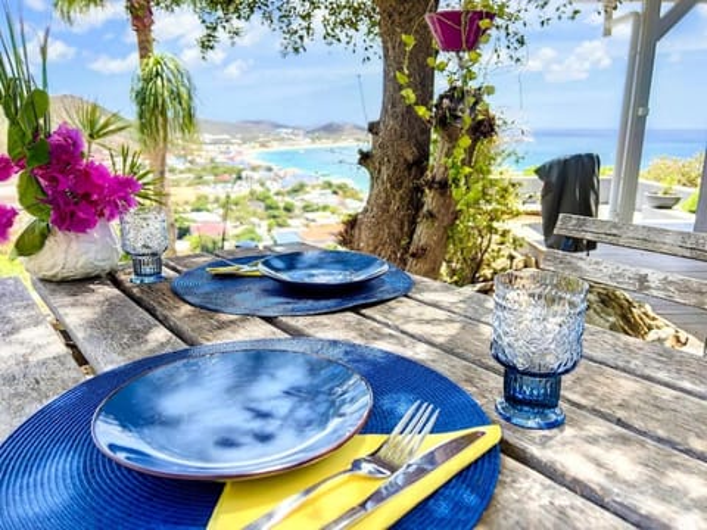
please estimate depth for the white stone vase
Maybe 1.162 m.
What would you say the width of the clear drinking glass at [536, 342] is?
About 0.082 m, judging by the image.
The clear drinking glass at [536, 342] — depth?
0.774 m or so.
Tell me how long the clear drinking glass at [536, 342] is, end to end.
Roughly 0.144 m.
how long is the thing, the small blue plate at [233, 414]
0.248 m, roughly.
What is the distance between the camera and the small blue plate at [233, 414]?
0.759 m.
